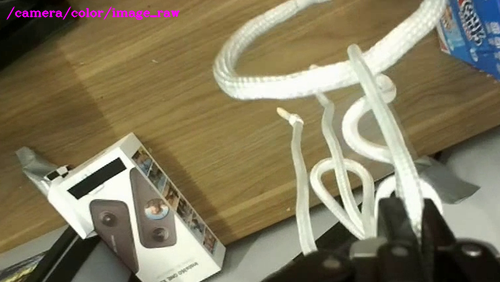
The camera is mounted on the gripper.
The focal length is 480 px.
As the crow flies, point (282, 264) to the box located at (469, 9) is 415 millimetres.
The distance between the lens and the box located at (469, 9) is 456 millimetres.
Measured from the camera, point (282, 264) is 680 millimetres away.
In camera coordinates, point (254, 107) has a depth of 695 millimetres.
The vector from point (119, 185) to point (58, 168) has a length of 121 millimetres.
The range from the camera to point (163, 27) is 668 millimetres.
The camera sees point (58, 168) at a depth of 755 millimetres.
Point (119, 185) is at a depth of 691 millimetres.
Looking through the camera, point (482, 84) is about 649 millimetres away.
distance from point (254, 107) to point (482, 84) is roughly 325 millimetres
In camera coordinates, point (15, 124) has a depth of 738 millimetres.
